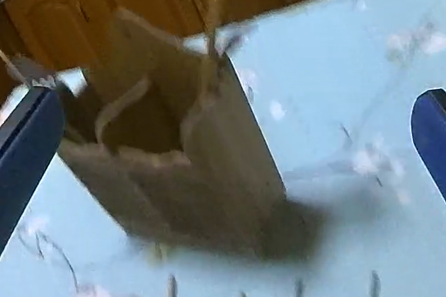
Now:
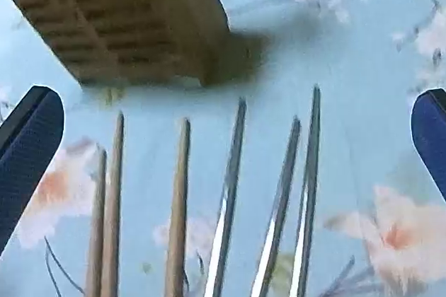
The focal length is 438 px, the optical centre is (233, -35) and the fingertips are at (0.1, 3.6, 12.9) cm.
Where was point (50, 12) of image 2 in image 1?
[101, 177]
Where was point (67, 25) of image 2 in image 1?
[117, 187]
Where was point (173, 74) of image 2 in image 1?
[228, 244]
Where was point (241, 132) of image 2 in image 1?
out of view
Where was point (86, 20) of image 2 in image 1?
[138, 188]
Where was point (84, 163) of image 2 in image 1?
out of view
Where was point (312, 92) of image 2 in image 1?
[370, 278]
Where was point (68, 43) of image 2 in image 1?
[115, 199]
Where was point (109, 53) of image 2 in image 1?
[162, 219]
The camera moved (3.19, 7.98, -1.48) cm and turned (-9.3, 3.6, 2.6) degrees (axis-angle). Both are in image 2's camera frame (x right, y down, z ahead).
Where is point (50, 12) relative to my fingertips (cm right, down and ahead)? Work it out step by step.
Same point in image 1: (101, 177)
Lens distortion: too large to triangulate
Depth by eye ≈ 32.1 cm
Right of the camera ≈ -14.4 cm
Down from the camera ≈ 3.7 cm
From the fingertips = (right, down, depth) - fingertips = (-14.4, 3.7, 32.1) - (0.1, 3.6, 12.9) = (-14.5, 0.1, 19.2) cm
Is that point where the fingertips would close? no
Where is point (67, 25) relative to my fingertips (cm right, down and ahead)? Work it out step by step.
Same point in image 1: (117, 187)
Lens distortion: too large to triangulate
Depth by eye ≈ 32.4 cm
Right of the camera ≈ -13.0 cm
Down from the camera ≈ 4.7 cm
From the fingertips = (right, down, depth) - fingertips = (-13.0, 4.7, 32.4) - (0.1, 3.6, 12.9) = (-13.1, 1.1, 19.5) cm
Is that point where the fingertips would close? no
